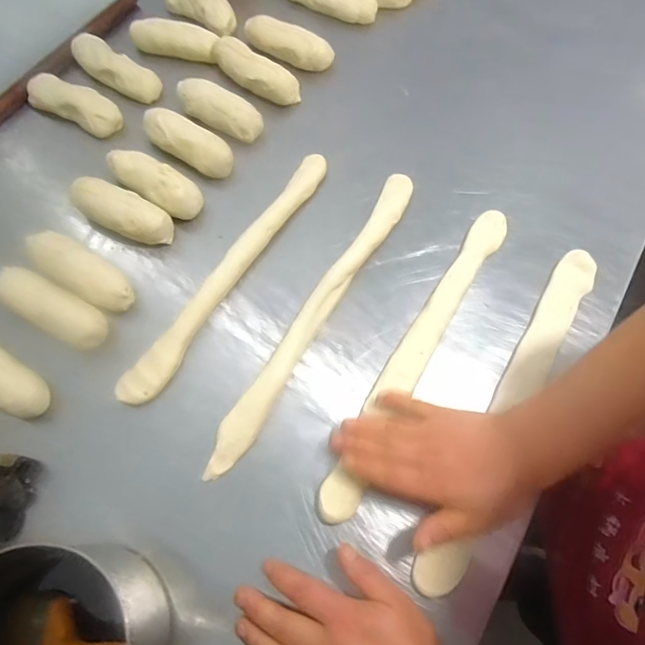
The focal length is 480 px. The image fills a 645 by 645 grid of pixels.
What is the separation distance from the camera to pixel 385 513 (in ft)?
1.408

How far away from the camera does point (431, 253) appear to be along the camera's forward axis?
0.546 m

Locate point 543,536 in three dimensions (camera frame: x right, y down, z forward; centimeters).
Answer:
(29.7, 28.9, 64.1)

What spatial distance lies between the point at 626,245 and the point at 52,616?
65.1 cm

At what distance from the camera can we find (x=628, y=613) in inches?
18.18

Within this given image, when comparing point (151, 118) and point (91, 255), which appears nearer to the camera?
point (91, 255)

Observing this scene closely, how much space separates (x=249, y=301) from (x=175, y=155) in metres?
0.228

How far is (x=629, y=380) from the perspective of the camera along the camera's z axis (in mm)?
335

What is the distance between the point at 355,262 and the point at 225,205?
18.4 cm

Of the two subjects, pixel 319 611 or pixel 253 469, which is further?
pixel 253 469

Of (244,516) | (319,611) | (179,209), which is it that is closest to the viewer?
(319,611)

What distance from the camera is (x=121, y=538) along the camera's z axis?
0.419m

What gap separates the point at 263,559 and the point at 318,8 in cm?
74.0

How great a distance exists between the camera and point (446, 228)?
56.0 cm

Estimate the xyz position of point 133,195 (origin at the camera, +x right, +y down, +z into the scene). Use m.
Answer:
(-0.208, -0.139, 0.524)

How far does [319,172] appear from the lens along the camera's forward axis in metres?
0.571

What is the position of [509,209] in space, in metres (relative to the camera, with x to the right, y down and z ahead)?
(0.224, -0.135, 0.571)

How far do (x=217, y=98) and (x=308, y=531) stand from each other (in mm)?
501

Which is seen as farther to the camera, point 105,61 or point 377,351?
point 105,61

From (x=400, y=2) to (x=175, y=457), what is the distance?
0.704 m

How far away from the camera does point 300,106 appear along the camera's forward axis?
0.631 metres

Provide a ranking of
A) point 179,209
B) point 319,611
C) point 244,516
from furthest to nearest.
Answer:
1. point 179,209
2. point 244,516
3. point 319,611

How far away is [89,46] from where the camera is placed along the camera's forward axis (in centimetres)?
64.0
